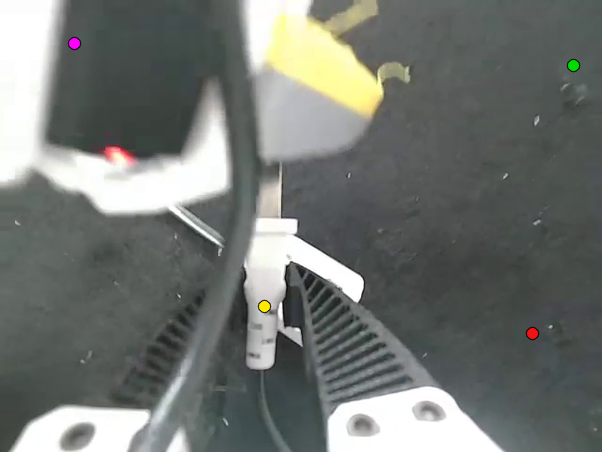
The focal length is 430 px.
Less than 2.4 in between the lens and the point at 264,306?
no
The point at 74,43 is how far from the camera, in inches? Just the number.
2.4
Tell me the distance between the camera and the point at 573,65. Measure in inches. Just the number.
9.5
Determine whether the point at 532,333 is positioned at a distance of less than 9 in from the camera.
yes
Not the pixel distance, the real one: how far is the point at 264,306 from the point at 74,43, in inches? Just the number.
3.0
